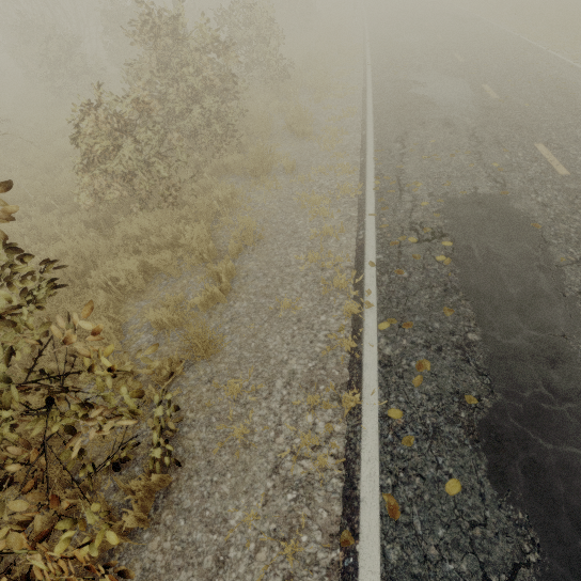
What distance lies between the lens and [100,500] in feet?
10.1

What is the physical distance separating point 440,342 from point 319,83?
40.1 feet

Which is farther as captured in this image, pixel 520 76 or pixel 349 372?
pixel 520 76

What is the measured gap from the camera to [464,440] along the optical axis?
313cm

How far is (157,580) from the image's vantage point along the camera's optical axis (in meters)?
2.92

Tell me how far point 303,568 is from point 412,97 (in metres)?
12.3

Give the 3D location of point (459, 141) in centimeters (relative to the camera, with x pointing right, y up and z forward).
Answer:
(402, 352, 791)

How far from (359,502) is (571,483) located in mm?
1798

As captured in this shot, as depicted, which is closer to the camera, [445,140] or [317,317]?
[317,317]

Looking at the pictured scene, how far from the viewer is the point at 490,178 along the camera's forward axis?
6.47 metres

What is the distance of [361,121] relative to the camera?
10344mm

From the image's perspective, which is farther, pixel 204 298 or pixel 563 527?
pixel 204 298

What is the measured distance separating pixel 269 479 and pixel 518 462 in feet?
7.57

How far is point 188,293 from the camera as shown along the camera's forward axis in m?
5.62

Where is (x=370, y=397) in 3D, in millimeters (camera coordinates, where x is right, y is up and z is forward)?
(874, -1170, 3654)

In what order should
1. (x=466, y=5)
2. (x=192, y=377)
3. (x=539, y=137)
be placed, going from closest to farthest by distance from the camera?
(x=192, y=377) < (x=539, y=137) < (x=466, y=5)

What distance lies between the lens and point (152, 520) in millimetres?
3256

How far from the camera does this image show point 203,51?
9416mm

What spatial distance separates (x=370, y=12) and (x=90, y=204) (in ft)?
108

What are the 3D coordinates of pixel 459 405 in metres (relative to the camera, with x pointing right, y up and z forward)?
(1.74, -1.18, 3.38)

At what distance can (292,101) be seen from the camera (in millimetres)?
12723

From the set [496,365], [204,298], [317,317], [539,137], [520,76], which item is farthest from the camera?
[520,76]

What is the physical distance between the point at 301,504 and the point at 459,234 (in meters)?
4.52
